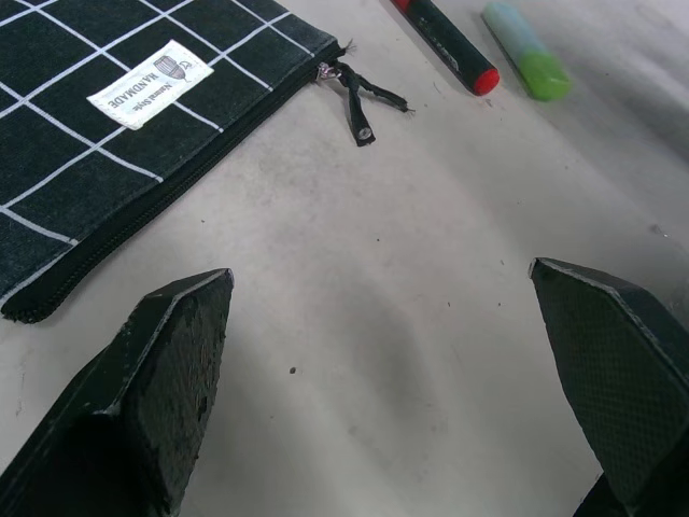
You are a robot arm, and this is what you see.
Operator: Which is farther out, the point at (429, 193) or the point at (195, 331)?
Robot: The point at (429, 193)
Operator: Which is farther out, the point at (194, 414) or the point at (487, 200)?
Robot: The point at (487, 200)
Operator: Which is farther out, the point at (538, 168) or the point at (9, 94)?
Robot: The point at (538, 168)
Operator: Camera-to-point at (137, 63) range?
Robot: About 18 cm
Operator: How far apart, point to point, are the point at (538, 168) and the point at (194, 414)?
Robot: About 22 cm
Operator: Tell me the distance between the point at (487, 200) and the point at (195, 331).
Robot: About 17 cm
